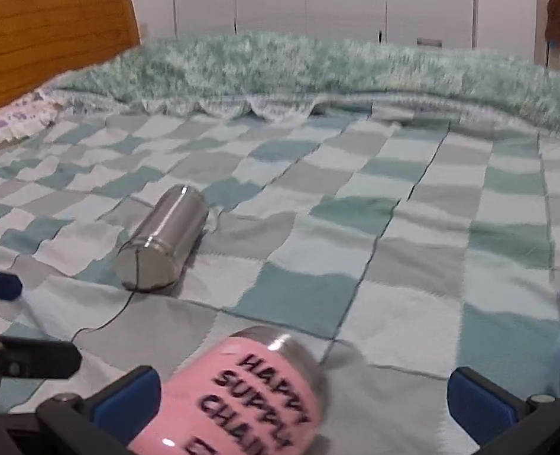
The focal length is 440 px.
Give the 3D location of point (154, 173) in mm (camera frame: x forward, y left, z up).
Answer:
(722, 212, 94)

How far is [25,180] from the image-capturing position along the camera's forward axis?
782mm

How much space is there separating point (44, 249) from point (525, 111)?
94.9 cm

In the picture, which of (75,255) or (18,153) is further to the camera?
(18,153)

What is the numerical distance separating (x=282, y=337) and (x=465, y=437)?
13.4cm

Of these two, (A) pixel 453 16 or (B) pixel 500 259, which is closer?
(B) pixel 500 259

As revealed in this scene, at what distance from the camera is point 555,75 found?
93.9cm

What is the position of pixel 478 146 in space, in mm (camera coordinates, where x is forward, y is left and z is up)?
(793, -386, 166)

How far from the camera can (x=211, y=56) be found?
130.0 cm

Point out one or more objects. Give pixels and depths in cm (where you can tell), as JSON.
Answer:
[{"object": "steel cup", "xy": [163, 248], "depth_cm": 39.8}, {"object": "thin cable", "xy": [116, 313]}]

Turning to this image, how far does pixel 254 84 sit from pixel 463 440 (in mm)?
1082

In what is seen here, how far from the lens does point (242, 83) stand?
3.884 feet

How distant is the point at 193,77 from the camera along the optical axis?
124.1cm

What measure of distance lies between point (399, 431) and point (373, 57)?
3.203 ft

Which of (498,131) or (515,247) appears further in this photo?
(498,131)

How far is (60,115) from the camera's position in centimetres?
121.3

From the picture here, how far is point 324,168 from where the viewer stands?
0.697 m

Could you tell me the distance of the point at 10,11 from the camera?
138.8 centimetres
